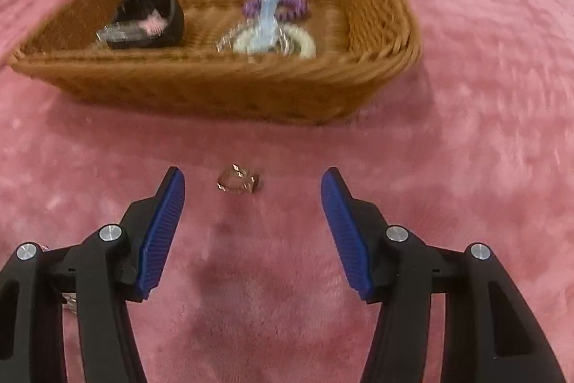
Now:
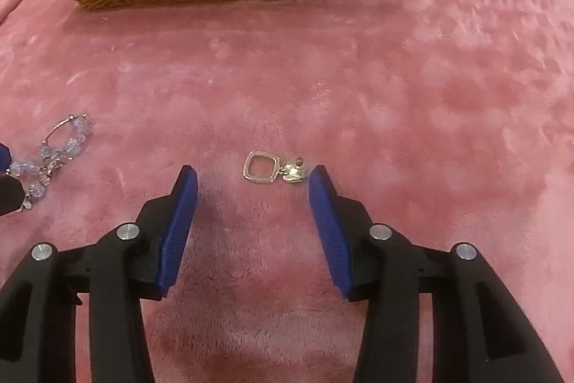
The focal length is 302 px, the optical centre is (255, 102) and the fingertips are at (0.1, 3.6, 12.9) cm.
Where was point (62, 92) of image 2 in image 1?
[42, 217]
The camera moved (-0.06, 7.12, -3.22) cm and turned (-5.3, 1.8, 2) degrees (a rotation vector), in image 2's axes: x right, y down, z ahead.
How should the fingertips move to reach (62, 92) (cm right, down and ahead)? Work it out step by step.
Match in image 1: (42, 217)
Lens distortion: too large to triangulate
Depth ≈ 18.0 cm
Right of the camera ≈ -13.6 cm
Down from the camera ≈ -0.7 cm
Offset = (right, down, depth) - fingertips = (-13.6, -0.7, 18.0) - (0.1, 3.6, 12.9) = (-13.7, -4.3, 5.1) cm
Is that point where the fingertips would close? no
